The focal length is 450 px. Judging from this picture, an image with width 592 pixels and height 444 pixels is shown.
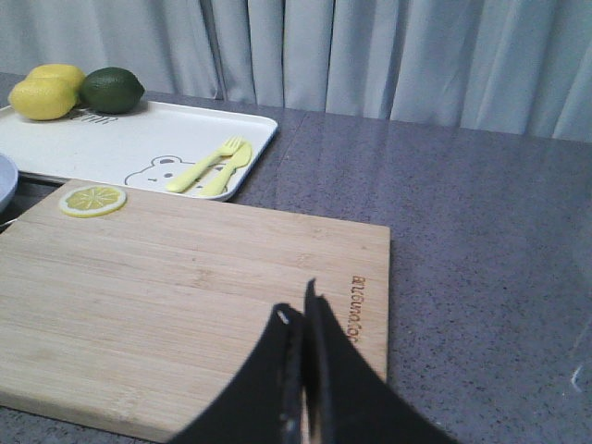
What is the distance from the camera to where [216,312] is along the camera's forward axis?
323 millimetres

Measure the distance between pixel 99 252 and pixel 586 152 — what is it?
68.4 centimetres

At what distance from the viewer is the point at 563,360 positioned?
1.073 ft

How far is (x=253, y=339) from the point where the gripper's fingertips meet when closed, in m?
0.197

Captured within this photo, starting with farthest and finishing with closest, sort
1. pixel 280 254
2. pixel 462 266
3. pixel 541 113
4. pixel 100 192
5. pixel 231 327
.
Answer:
pixel 541 113 > pixel 100 192 > pixel 462 266 > pixel 280 254 > pixel 231 327

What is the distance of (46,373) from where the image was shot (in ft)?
0.896

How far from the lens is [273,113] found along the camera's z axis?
2.458ft

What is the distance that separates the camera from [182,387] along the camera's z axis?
269 millimetres

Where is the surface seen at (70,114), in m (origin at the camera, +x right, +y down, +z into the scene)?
(-0.324, -0.141, 0.669)

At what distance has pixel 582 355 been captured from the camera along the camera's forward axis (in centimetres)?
33.2

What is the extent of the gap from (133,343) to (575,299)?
353 millimetres

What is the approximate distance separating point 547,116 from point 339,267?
52.7 centimetres

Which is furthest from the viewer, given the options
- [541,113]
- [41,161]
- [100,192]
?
[541,113]

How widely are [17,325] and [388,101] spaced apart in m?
0.615

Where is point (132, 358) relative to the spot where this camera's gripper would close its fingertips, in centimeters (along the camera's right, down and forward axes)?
(-10.3, 5.9, 16.8)

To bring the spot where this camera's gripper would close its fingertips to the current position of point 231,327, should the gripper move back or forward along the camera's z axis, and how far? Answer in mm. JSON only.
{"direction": "forward", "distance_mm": 194}

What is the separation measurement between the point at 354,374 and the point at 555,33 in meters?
0.732

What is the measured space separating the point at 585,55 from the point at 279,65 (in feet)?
1.475

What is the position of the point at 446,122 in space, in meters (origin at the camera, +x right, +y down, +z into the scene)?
(0.249, -0.144, 0.744)

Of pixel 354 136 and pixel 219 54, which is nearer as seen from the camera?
pixel 354 136

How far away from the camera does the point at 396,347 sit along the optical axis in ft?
1.070

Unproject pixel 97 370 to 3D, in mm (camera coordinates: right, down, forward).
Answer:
(-117, 96, 276)

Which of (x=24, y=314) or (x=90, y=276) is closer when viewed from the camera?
(x=24, y=314)

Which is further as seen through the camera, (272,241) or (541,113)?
(541,113)

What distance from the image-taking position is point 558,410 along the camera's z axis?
290 mm

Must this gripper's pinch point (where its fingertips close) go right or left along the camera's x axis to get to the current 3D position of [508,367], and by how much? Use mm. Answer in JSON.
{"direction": "right", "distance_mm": 146}

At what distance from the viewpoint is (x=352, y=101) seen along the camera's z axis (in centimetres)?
75.7
